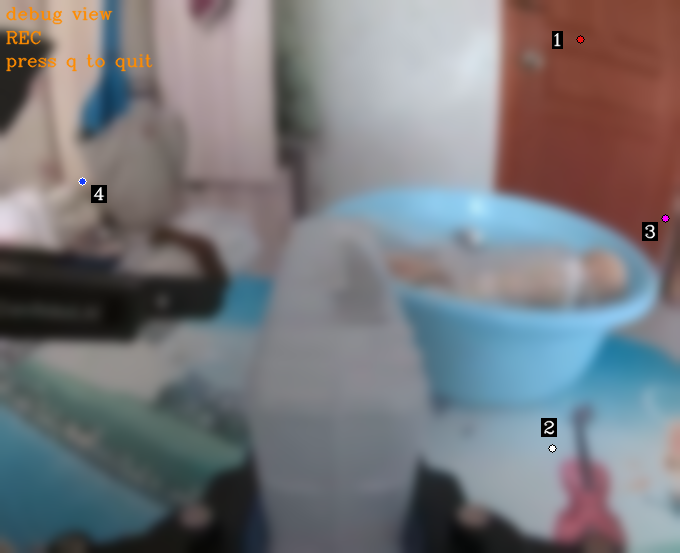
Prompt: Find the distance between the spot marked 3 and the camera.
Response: 1.44 metres

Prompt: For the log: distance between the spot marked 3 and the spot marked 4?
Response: 2.20 metres

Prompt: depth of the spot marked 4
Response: 1.07 metres

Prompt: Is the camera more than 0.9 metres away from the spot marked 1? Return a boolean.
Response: True

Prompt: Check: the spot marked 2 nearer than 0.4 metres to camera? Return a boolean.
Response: True

